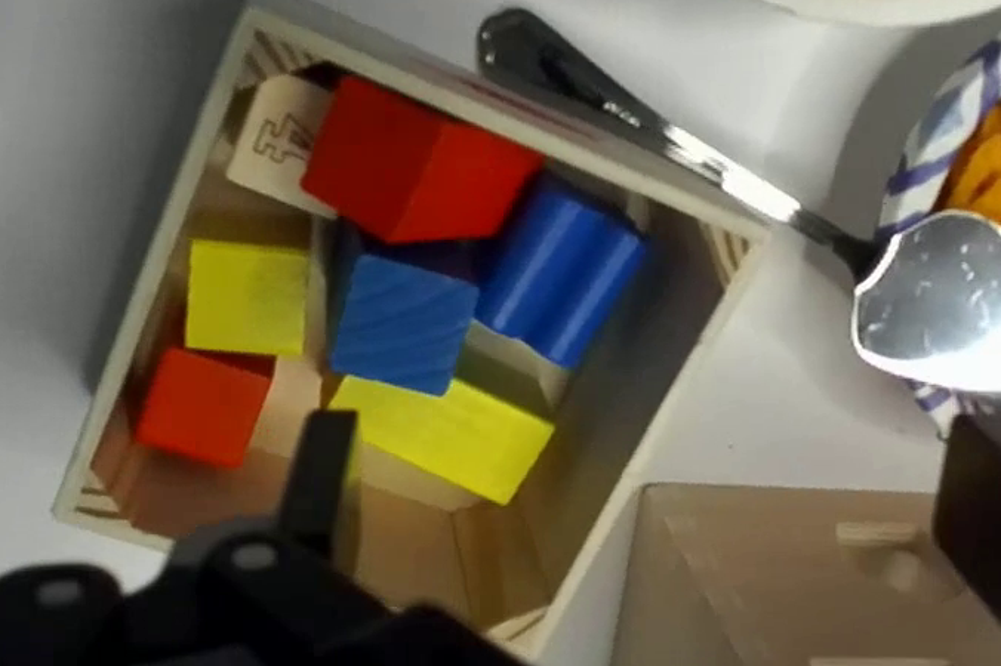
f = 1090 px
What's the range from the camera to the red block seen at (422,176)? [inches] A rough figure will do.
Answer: 9 inches
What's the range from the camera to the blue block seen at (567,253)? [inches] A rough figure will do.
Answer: 11 inches
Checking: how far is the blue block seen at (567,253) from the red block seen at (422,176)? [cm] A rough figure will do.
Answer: 6 centimetres
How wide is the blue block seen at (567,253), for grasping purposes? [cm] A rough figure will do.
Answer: 3 centimetres
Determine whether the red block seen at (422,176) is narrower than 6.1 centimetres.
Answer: yes
